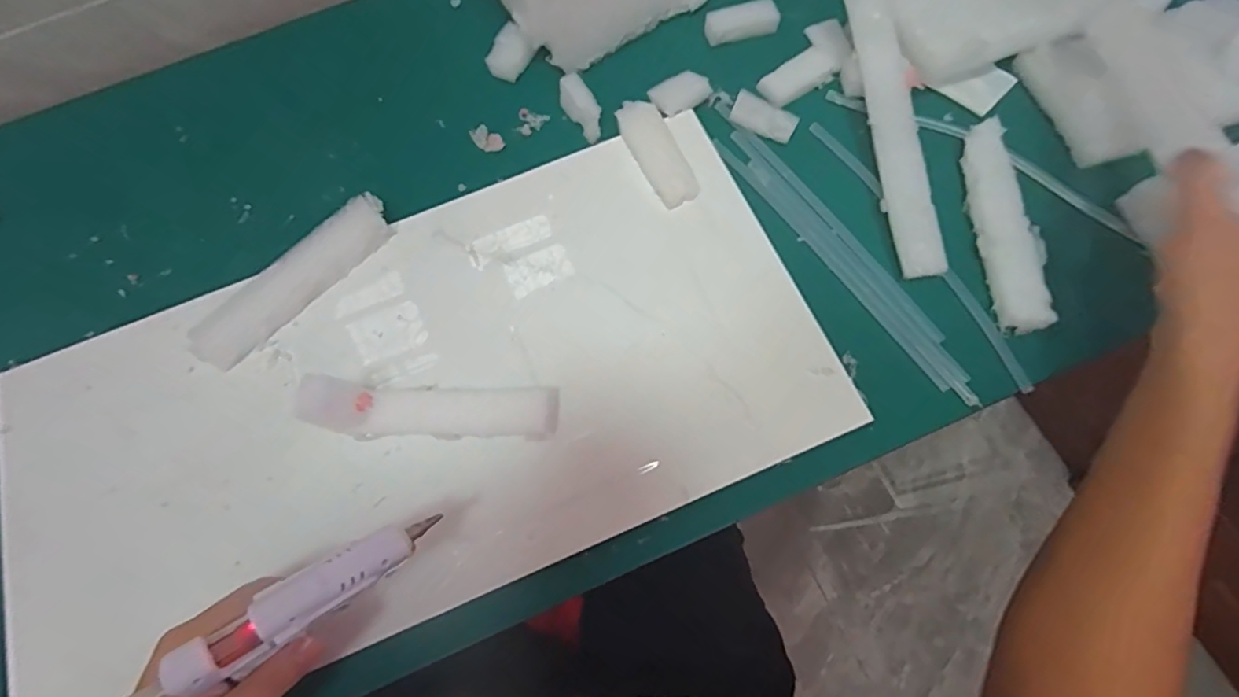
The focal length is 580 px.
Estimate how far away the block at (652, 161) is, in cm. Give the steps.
Edges: (626, 101), (683, 203)
True size ≈ 9.8 cm
Size in the image = √((683 - 626)² + (203 - 101)²) = 117 px
Distance from the camera = focal length · true size / size in the image = 580 · 9.8 / 117 = 48.6 cm
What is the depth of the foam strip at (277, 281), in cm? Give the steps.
Edges: (198, 358), (383, 207)
True size ≈ 18.7 cm
Size in the image = √((383 - 198)² + (358 - 207)²) = 239 px
Distance from the camera = focal length · true size / size in the image = 580 · 18.7 / 239 = 45.4 cm
